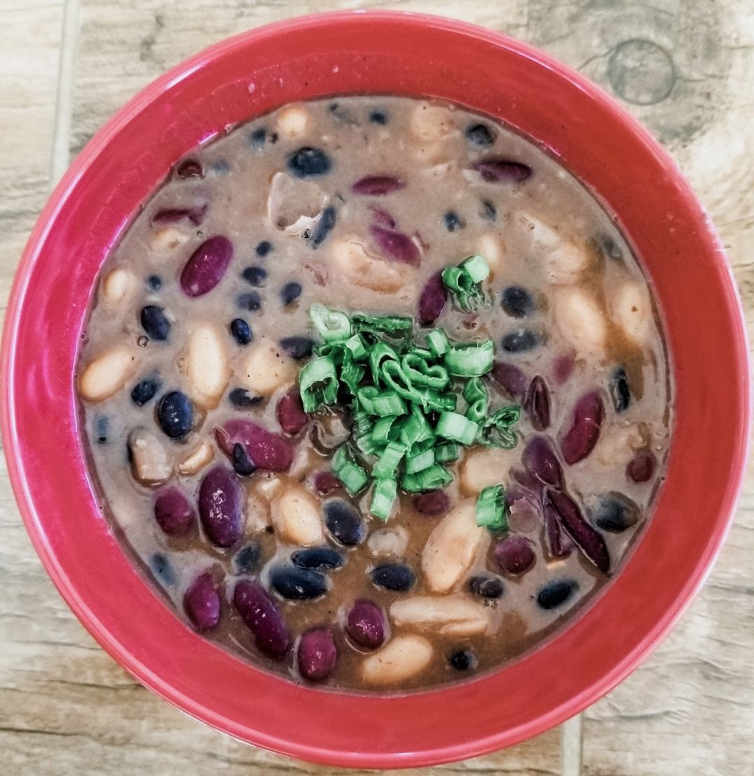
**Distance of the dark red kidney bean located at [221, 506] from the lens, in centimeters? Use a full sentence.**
From the lens, the dark red kidney bean located at [221, 506] is about 26.2 cm away.

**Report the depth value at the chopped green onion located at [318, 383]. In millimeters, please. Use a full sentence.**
From where the picture was taken, the chopped green onion located at [318, 383] is about 262 mm away.

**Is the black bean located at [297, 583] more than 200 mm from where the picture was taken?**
Yep

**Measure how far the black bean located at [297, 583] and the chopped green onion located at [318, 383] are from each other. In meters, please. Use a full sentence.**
Going straight from the black bean located at [297, 583] to the chopped green onion located at [318, 383] covers 0.039 m.

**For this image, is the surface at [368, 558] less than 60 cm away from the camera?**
Yep

